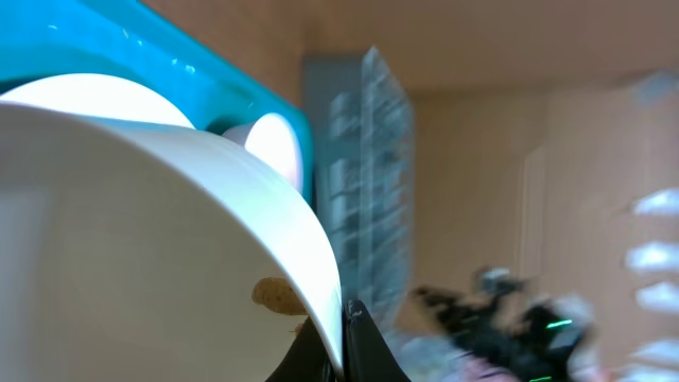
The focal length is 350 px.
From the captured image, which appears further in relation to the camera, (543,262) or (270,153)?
(543,262)

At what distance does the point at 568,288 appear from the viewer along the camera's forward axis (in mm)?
966

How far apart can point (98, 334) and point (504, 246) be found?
3.521 ft

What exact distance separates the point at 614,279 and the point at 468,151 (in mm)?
525

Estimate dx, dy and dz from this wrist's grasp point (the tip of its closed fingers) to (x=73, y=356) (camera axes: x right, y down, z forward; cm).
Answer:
(-8.5, 1.9, 1.4)

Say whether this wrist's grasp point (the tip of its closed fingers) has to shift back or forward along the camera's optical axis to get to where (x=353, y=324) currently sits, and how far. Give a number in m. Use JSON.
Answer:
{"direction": "back", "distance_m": 0.020}

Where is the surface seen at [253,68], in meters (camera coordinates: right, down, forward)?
(-0.099, -0.139, 0.388)

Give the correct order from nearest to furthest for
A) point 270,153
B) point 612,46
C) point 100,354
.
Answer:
point 100,354, point 270,153, point 612,46

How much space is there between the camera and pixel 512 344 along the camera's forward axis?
0.49m

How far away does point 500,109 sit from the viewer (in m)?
1.02

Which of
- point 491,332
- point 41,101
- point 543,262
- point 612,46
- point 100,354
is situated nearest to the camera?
point 100,354

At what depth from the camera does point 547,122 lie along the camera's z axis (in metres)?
0.98

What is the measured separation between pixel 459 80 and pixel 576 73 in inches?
11.15

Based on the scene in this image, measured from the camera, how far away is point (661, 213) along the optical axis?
0.91m

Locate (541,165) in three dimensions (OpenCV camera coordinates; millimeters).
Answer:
(580, -78, 988)

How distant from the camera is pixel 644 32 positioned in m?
0.68

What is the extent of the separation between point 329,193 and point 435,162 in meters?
0.65

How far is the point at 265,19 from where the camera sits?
0.41m

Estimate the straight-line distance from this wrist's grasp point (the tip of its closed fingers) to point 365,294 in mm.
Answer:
435

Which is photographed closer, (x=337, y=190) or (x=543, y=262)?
(x=337, y=190)

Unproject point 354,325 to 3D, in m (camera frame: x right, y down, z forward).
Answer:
(0.003, 0.029, 0.075)

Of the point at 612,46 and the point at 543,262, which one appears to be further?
the point at 543,262

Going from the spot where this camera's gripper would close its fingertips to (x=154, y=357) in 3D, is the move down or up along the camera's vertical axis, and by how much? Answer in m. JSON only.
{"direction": "down", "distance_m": 0.025}

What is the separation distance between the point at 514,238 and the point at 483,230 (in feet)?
0.29

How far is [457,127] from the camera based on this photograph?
3.478ft

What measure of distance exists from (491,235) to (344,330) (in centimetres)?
105.4

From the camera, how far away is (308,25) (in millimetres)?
527
